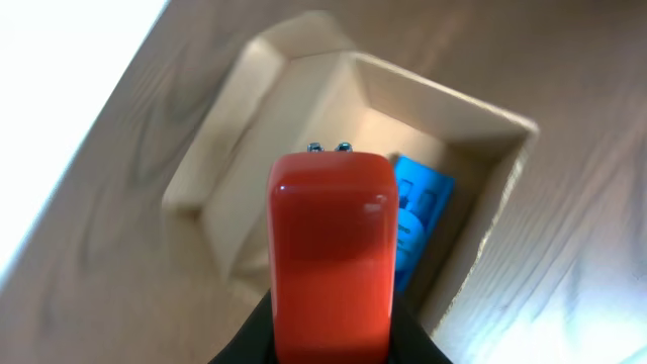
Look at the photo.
Give the depth of the spot at pixel 204,283 relative to the camera. Measure in cm. Use a full sentence.
=> The distance from the camera to the spot at pixel 204,283 is 34.4cm.
Now determine: the spot at pixel 93,31 or the spot at pixel 585,242, which is farther from the camera? Use a full sentence.
=> Ranking the spot at pixel 93,31 and the spot at pixel 585,242 by depth, the farther comes out as the spot at pixel 93,31.
Which of the spot at pixel 548,87 and the spot at pixel 191,99 is the camera farther from? Use a full sentence.
=> Measured from the camera, the farther of the spot at pixel 548,87 and the spot at pixel 191,99 is the spot at pixel 191,99.
What's the camera's distance to the spot at pixel 81,223 in cm? Use a full sentence.
=> From where the picture was taken, the spot at pixel 81,223 is about 39.7cm away.
Find out if the spot at pixel 110,285 is farther than 62cm from the camera
Answer yes or no.
=> No
Length of the straight line joining the spot at pixel 204,283 and the spot at pixel 93,31 in cm? Use a full sentence.
=> The distance separating the spot at pixel 204,283 and the spot at pixel 93,31 is roughly 31.6cm.
